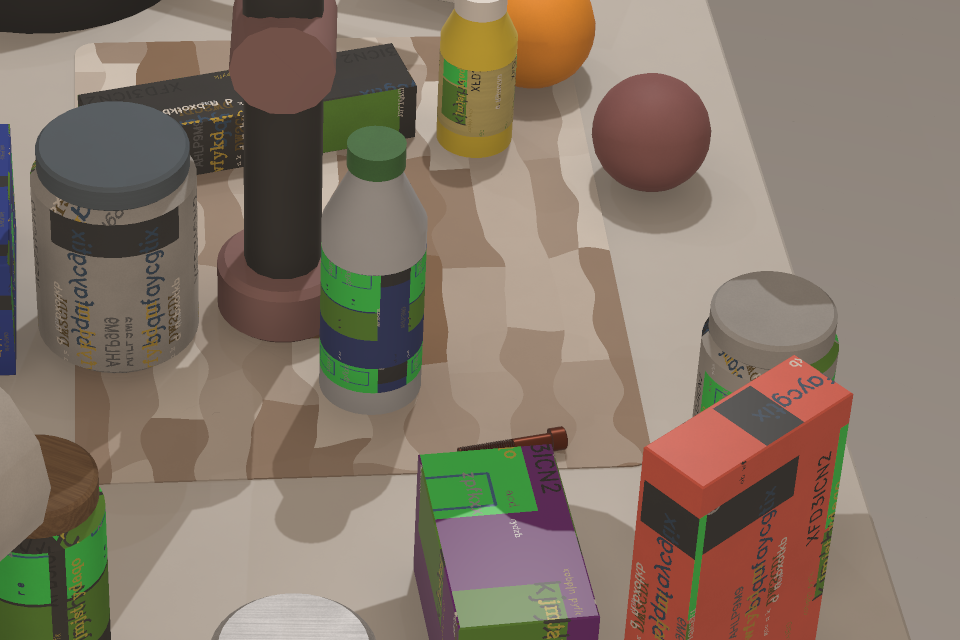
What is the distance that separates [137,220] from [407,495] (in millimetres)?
196

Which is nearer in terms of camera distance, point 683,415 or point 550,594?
point 550,594

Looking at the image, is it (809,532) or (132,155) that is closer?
(809,532)

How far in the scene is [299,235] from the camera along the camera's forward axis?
66.22 inches

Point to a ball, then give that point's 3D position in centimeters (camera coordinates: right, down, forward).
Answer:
(651, 132), at (9.6, -10.5, 178.5)

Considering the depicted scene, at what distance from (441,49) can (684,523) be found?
1.658 feet

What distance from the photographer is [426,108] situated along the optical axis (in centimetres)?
188.5

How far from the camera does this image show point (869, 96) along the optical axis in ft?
11.157

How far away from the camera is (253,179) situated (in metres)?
1.664

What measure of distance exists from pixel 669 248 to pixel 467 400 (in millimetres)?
179

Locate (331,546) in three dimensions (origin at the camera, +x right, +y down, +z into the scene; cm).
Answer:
(-7.4, 11.3, 159.1)

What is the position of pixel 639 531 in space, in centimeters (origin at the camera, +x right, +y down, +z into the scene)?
(7.1, 9.5, 142.1)

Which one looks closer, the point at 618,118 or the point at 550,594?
the point at 550,594

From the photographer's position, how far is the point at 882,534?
2.866 meters

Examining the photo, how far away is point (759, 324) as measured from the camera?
150.9cm

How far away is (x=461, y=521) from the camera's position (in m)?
1.496

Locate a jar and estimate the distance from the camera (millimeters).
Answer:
(115, 237), 1621 millimeters

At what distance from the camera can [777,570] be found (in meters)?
1.460

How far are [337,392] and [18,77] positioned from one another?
0.354 meters
